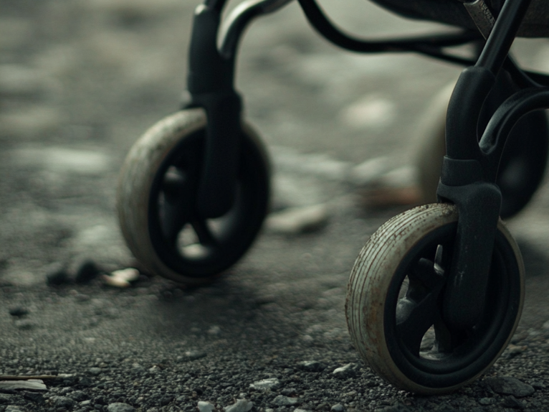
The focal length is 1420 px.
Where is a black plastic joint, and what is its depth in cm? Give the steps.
Position in the image: (471, 251)
Endpoints: (462, 329), (477, 182)
Span in the image = √((477 - 462)² + (329 - 182)²) = 148 px
True span ≈ 13.2 cm
Distance = focal length · true span / span in the image = 1420 · 13.2 / 148 = 126.6 cm
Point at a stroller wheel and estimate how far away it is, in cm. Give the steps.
Position in the image: (417, 303)
Endpoints: (416, 207), (438, 392)
Span in the image = √((438 - 416)² + (392 - 207)²) = 186 px
True span ≈ 16.8 cm
Distance = focal length · true span / span in the image = 1420 · 16.8 / 186 = 128.3 cm
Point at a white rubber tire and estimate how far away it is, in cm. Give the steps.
Position in the image: (381, 278)
Endpoints: (374, 371), (427, 204)
Span in the image = √((427 - 374)² + (371 - 204)²) = 175 px
True span ≈ 15.4 cm
Distance = focal length · true span / span in the image = 1420 · 15.4 / 175 = 125.0 cm
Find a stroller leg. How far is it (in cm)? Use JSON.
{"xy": [203, 149], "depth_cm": 152.9}
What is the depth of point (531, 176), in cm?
174.4
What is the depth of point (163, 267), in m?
1.498
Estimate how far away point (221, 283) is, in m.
1.575
